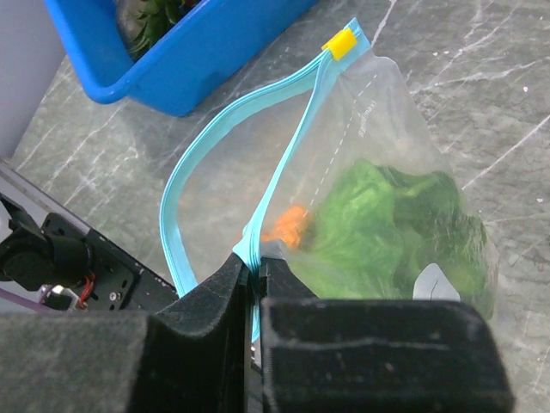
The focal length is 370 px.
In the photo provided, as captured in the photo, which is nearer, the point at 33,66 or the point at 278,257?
the point at 278,257

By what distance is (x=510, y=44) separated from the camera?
1.193ft

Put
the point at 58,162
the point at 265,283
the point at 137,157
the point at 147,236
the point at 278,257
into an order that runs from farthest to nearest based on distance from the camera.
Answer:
the point at 58,162
the point at 137,157
the point at 147,236
the point at 278,257
the point at 265,283

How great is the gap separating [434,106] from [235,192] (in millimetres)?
236

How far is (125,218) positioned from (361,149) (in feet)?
1.300

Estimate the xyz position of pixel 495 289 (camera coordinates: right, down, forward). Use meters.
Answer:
(0.184, 0.069, 0.310)

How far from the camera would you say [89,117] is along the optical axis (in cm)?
57.4

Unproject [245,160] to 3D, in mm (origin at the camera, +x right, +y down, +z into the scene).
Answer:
(-36, -56, 455)

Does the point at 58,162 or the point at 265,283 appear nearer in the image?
the point at 265,283

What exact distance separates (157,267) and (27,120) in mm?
407

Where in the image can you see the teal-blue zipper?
(294, 151)

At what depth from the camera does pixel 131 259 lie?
482 millimetres

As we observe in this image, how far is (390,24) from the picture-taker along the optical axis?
417mm

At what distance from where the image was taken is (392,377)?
0.030 metres

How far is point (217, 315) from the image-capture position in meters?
0.075

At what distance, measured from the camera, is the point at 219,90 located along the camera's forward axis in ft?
1.598

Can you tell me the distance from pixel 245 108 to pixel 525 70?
0.299 metres

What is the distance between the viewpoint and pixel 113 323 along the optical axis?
0.033 meters
